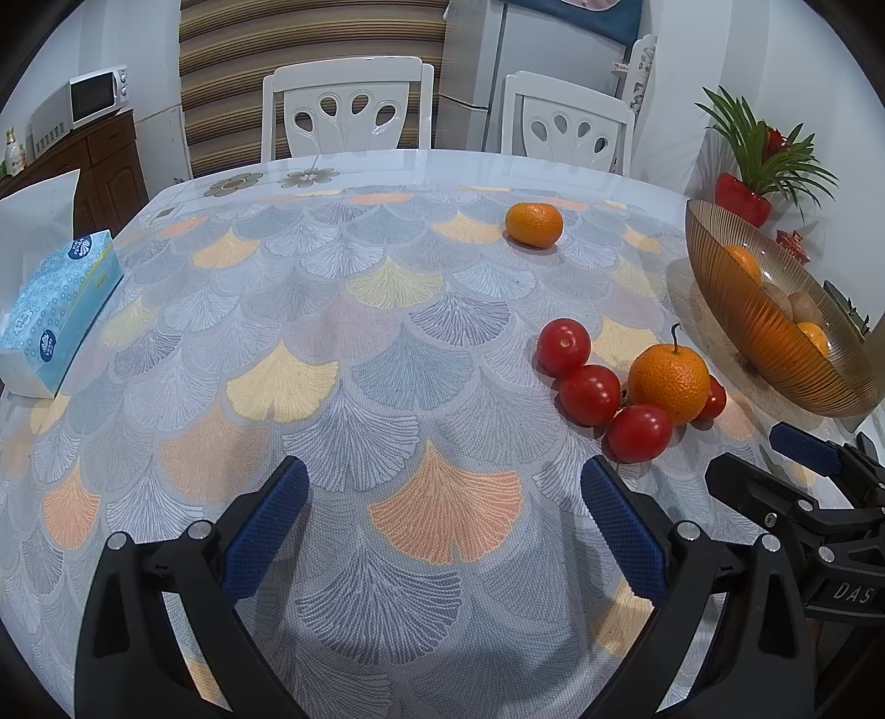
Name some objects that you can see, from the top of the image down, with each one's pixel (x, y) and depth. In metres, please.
white chair: [349, 104]; 0.542 m
white chair: [562, 121]; 0.629 m
red tomato: [563, 345]; 0.150 m
red tomato: [589, 394]; 0.139 m
red tomato: [716, 403]; 0.144 m
red tomato: [639, 433]; 0.123 m

